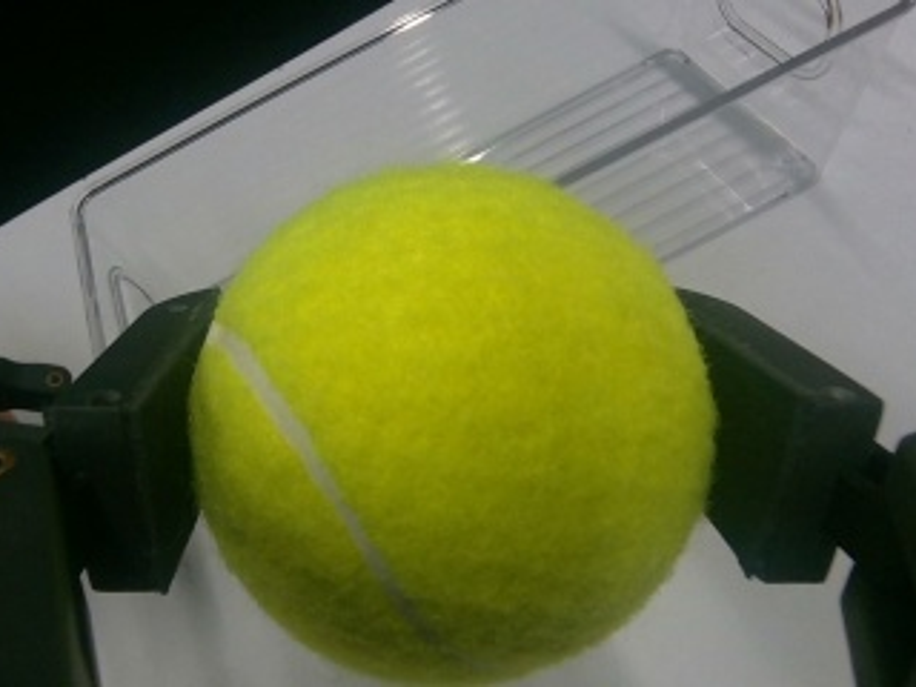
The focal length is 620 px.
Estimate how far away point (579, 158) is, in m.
0.266
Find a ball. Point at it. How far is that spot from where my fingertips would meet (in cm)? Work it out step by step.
Where the fingertips would meet: at (440, 379), depth ≈ 11.2 cm
Ball: at (453, 413), depth ≈ 6.4 cm
Ahead = object depth - fingertip depth = 6.4 - 11.2 = -4.8 cm
Right of the fingertips ≈ -0.2 cm
Down from the fingertips ≈ 0.1 cm
Straight-line distance = sqrt(ahead^2 + right^2 + down^2) = sqrt((-4.8)^2 + (-0.2)^2 + 0.1^2) = 4.8 cm
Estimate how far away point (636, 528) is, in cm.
7.0
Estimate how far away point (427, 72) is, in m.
0.313
